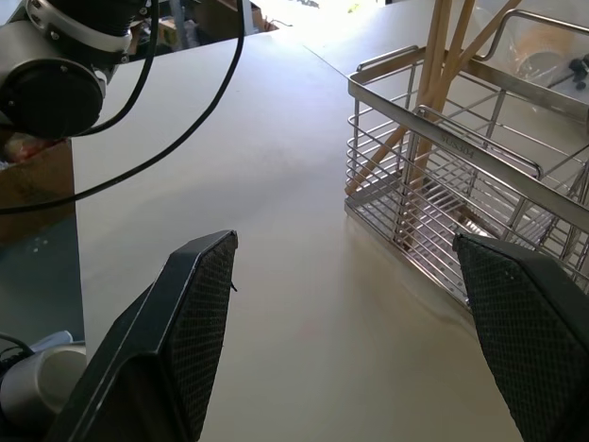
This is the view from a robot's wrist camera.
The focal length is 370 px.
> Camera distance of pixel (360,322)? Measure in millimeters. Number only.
286
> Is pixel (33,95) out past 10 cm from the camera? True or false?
True.
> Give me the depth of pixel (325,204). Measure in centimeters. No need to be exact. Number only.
38
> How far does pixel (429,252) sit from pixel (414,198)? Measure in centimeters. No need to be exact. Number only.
5
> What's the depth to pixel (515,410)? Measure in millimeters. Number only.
73
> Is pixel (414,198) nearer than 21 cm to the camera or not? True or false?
False.
